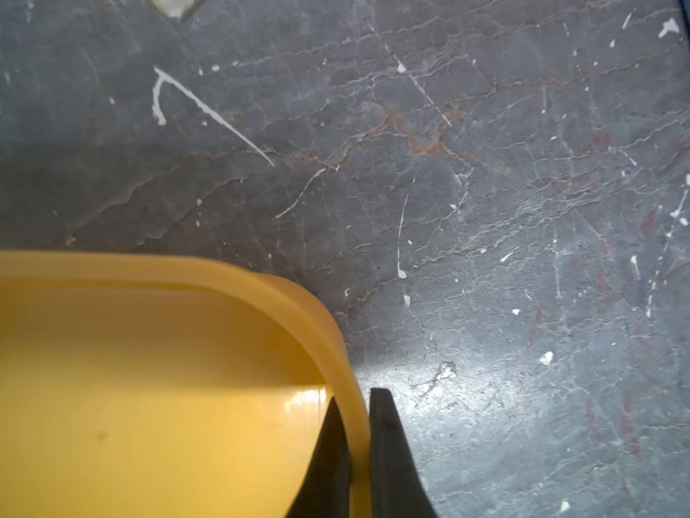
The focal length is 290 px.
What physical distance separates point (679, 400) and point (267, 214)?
0.743 feet

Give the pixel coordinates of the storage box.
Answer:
(198, 269)

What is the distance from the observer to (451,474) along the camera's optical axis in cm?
14.5

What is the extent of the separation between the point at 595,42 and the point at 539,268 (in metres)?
0.110

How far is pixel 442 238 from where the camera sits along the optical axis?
0.139 m

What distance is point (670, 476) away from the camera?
0.144 m

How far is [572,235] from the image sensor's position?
0.454 ft

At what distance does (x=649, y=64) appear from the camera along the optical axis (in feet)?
0.439

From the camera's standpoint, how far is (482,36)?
13.4cm

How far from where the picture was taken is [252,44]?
0.136 metres

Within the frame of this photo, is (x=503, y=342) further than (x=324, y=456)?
Yes

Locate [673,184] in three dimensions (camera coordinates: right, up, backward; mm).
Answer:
(167, 35, -136)

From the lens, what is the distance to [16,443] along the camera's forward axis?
0.393 ft

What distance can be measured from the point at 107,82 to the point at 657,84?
268 millimetres

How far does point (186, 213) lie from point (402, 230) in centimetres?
10.3

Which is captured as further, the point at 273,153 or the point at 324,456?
the point at 273,153

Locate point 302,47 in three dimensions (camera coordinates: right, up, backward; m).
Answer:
(-0.020, 0.095, -0.136)
